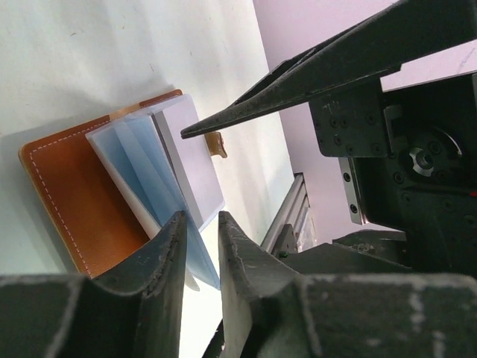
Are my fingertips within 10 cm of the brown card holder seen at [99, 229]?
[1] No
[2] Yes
[2]
